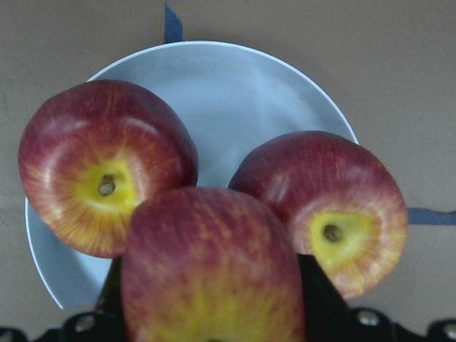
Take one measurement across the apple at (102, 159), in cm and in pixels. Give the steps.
Physical span ≈ 7.1 cm
Endpoints: (41, 218), (164, 101)
Apparent span = √((164 − 41)² + (218 − 101)²) = 170 px
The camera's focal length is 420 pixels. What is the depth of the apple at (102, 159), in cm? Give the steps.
Depth = focal length × physical span / apparent span = 420 × 7.1 / 170 = 17.5 cm
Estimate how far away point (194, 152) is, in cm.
18.4
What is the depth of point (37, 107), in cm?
23.4
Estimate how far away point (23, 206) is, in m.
0.243
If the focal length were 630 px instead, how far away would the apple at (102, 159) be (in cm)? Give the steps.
Depth = focal length × physical span / apparent span = 630 × 7.1 / 170 = 26.3 cm
